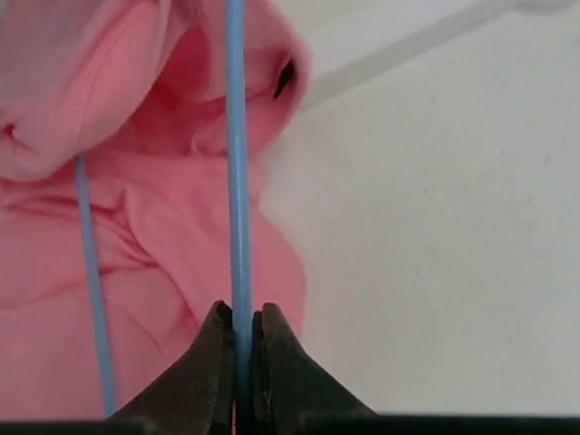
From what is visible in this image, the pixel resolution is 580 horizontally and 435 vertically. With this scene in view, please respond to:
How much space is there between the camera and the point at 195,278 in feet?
0.758

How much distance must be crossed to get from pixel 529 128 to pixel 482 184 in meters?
0.043

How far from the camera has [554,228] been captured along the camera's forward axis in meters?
0.292

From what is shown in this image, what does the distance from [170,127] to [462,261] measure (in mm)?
144

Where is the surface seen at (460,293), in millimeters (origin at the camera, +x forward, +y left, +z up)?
(278, -76, -34)

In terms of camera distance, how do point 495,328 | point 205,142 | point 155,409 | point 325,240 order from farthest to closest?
point 325,240 → point 495,328 → point 205,142 → point 155,409

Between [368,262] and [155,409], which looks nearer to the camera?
[155,409]

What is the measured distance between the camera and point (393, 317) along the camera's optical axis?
27.4 cm

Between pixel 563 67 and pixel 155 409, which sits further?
pixel 563 67

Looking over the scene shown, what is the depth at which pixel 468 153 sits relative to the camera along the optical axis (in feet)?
1.024

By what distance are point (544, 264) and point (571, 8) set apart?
0.534 feet

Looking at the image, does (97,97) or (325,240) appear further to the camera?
(325,240)

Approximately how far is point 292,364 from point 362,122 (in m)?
0.235

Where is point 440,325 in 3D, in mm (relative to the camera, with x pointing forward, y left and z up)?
(271, -65, -47)

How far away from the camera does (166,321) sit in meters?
0.229

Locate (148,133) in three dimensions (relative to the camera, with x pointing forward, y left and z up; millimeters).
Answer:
(254, 59, 35)

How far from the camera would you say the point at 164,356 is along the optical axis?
224 mm

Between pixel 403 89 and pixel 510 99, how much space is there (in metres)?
0.055

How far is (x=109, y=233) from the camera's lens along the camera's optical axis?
0.235 meters

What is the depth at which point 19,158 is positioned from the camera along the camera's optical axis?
0.196m

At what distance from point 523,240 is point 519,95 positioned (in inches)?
3.34

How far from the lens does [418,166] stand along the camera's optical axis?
1.015 ft

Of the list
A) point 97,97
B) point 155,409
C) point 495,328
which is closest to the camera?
point 155,409
